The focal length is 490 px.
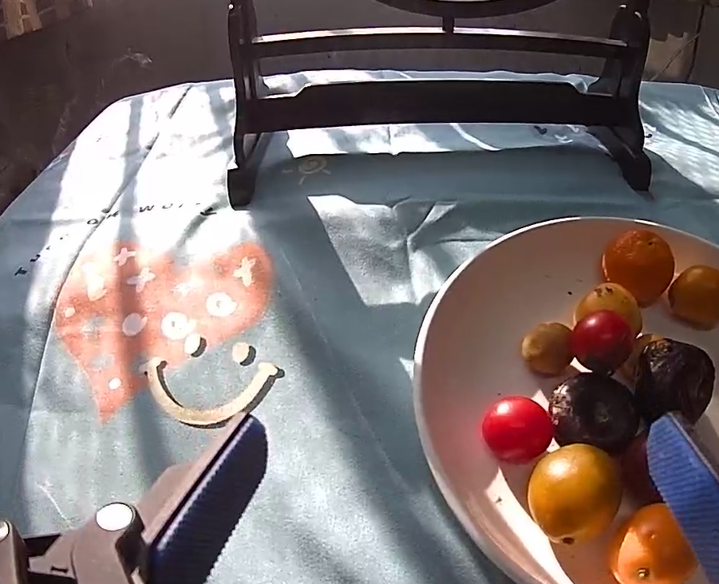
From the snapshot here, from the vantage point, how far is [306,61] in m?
0.86

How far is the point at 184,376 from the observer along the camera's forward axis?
0.855 feet

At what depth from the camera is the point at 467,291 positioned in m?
0.26

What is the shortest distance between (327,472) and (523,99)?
356 mm

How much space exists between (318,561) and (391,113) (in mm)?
355

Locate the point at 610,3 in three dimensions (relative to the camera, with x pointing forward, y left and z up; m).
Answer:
(0.825, -0.512, 0.631)

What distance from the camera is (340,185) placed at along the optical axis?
1.235 ft

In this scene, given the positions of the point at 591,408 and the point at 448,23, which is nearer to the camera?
the point at 591,408

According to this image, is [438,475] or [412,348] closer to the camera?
[438,475]

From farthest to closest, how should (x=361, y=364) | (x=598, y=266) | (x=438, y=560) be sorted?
(x=598, y=266) → (x=361, y=364) → (x=438, y=560)

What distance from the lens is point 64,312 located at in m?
0.29

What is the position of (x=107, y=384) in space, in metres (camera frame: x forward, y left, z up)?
(0.254, 0.148, -0.052)

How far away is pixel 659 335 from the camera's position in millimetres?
255

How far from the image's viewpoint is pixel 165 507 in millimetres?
82

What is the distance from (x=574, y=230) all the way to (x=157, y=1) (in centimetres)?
99.8

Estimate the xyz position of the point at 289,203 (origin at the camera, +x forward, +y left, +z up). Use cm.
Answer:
(36.2, 5.4, 6.6)

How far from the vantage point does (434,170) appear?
389mm

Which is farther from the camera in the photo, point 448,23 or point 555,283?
point 448,23

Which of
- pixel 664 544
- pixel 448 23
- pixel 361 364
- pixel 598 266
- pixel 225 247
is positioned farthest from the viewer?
pixel 448 23

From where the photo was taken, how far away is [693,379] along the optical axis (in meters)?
0.19

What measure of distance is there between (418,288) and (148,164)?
0.993 feet

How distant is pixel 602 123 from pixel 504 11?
15.1cm

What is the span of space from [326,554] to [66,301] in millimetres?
236
